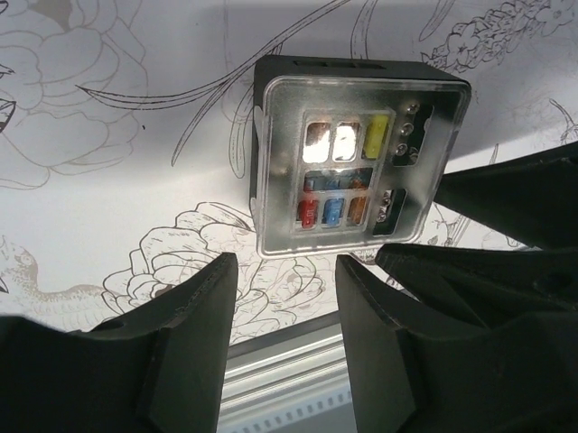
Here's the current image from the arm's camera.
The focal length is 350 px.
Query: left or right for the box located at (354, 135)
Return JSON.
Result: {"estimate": "right"}
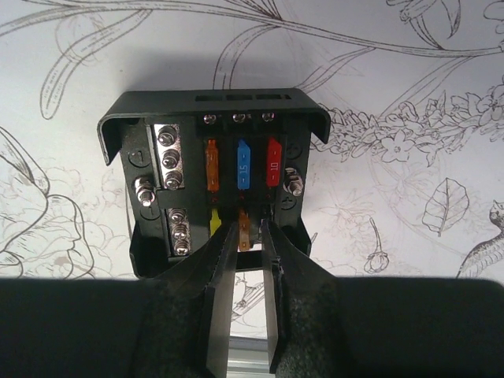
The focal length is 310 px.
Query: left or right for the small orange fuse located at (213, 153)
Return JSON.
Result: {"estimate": "left"}
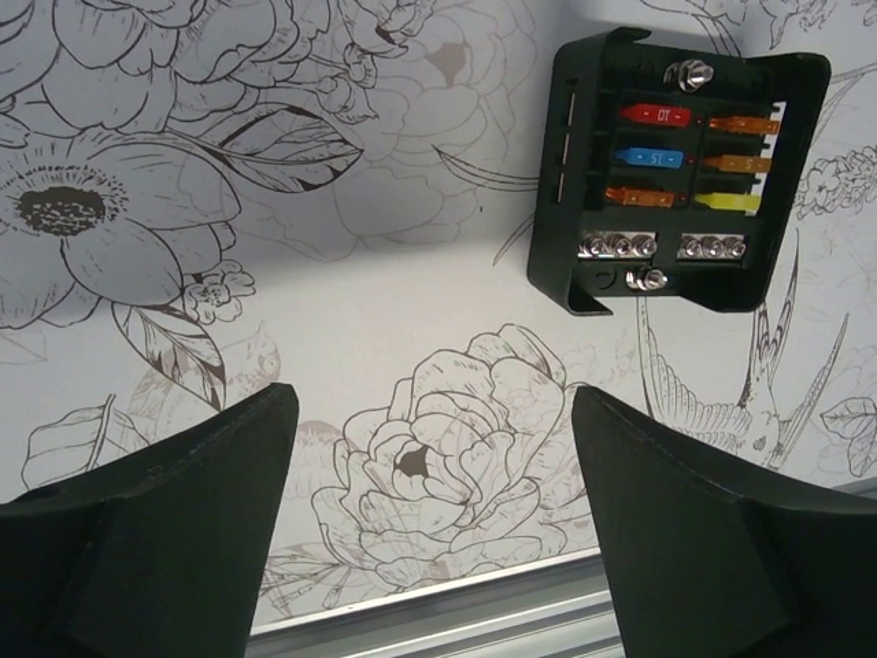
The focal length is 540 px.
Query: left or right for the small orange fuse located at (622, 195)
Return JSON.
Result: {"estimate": "right"}
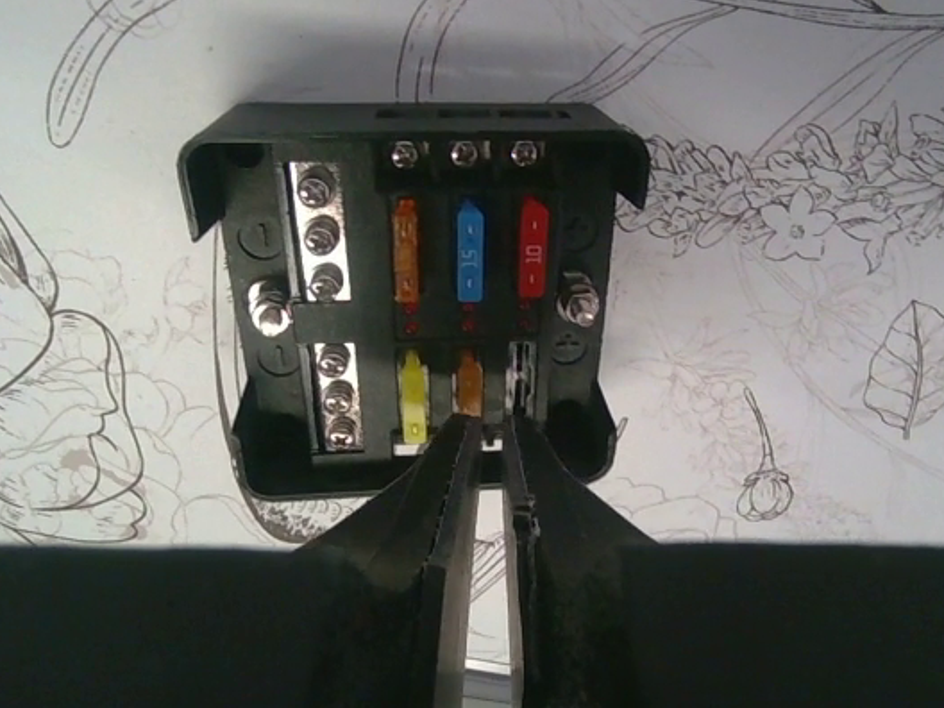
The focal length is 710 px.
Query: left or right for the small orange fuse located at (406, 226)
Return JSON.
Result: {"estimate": "left"}
